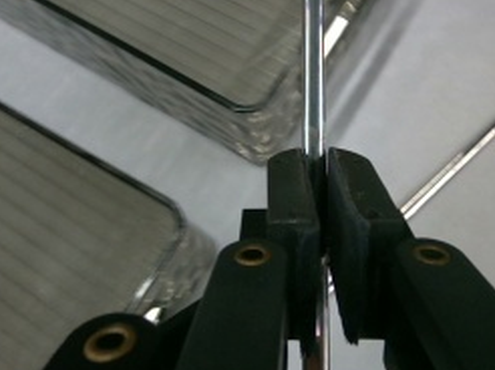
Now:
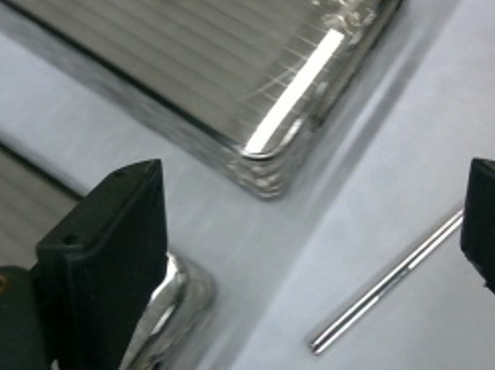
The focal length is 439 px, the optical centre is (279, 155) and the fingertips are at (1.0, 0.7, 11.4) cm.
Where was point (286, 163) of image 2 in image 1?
[275, 121]
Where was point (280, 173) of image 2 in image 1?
[271, 132]
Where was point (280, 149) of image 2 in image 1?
[267, 100]
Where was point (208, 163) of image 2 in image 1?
[204, 133]
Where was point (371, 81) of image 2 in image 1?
[358, 50]
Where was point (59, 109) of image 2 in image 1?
[61, 91]
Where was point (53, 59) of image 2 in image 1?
[54, 42]
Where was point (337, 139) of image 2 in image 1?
[327, 106]
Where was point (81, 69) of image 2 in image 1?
[83, 47]
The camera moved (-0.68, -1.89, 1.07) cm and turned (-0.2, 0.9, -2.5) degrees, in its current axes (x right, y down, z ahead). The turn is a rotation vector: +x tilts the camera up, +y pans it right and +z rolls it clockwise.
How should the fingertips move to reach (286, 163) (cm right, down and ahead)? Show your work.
Same point in image 1: (275, 121)
Lens distortion: small
With the camera's turn undone = (275, 121) rotated by (0.2, -0.9, 2.5) degrees = (270, 119)
Parallax in y = 119 - 163 = -44 px
Pixels from centre = 119 - 155 = -36 px
Depth = (focal length * move down - pixels from centre * move ahead) / parallax = (439 * (-1.89) - (-36) * 1.07) / (-44) = (-829.71 - (-38.52)) / (-44) = -791.19 / (-44) = 18.0 cm
Right of the camera = (x - centre x) * depth / focal length = (286 - 279) * 18.0 / 439 = 0.3 cm
Down from the camera = (y - centre y) * depth / focal length = (163 - 155) * 18.0 / 439 = 0.3 cm
Offset = (right, down, depth) - fingertips = (0.3, 0.3, 18.0) - (1.0, 0.7, 11.4) = (-0.7, -0.4, 6.6) cm
If I closed now, would that point be between the fingertips? no
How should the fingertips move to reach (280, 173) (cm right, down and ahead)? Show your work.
Same point in image 1: (271, 132)
Lens distortion: small
With the camera's turn undone = (271, 132) rotated by (0.2, -0.9, 2.5) degrees = (265, 130)
Parallax in y = 130 - 173 = -43 px
Pixels from centre = 130 - 155 = -25 px
Depth = (focal length * move down - pixels from centre * move ahead) / parallax = (439 * (-1.89) - (-25) * 1.07) / (-43) = (-829.71 - (-26.75)) / (-43) = -802.96 / (-43) = 18.7 cm
Right of the camera = (x - centre x) * depth / focal length = (280 - 279) * 18.7 / 439 = 0.0 cm
Down from the camera = (y - centre y) * depth / focal length = (173 - 155) * 18.7 / 439 = 0.8 cm
Offset = (right, down, depth) - fingertips = (0.0, 0.8, 18.7) - (1.0, 0.7, 11.4) = (-1.0, 0.1, 7.3) cm
If I closed now, would that point be between the fingertips? no
